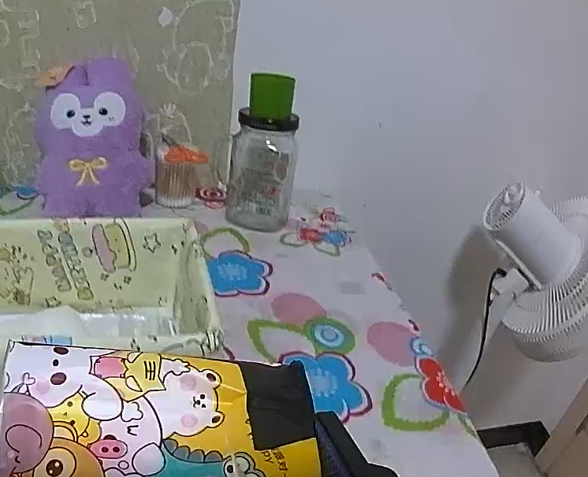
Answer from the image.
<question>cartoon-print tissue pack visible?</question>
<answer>Yes.</answer>
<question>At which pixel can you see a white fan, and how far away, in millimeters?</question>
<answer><556, 274>, 687 mm</answer>
